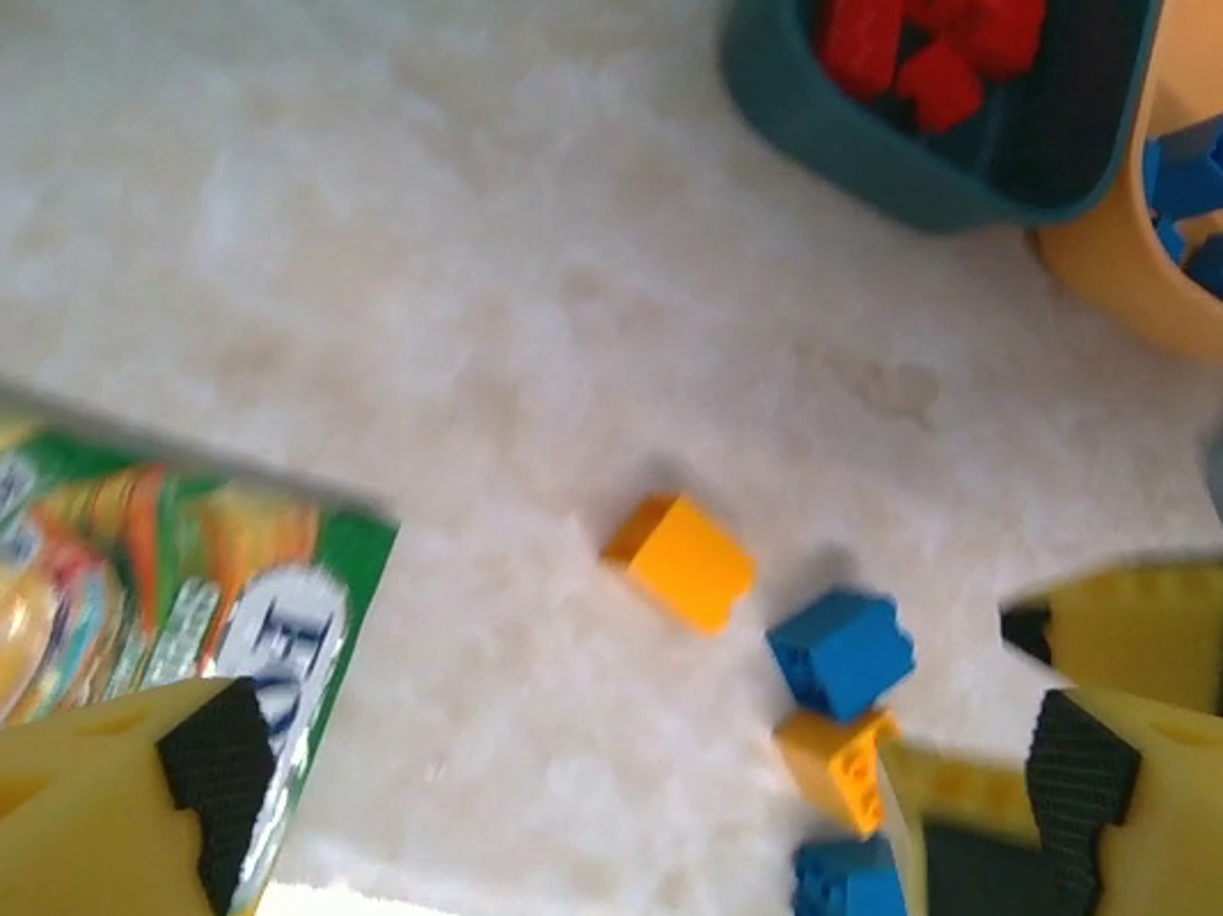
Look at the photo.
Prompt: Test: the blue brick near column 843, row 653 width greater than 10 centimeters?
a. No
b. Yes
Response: a

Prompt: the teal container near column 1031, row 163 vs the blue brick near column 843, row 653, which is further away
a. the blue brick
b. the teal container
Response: b

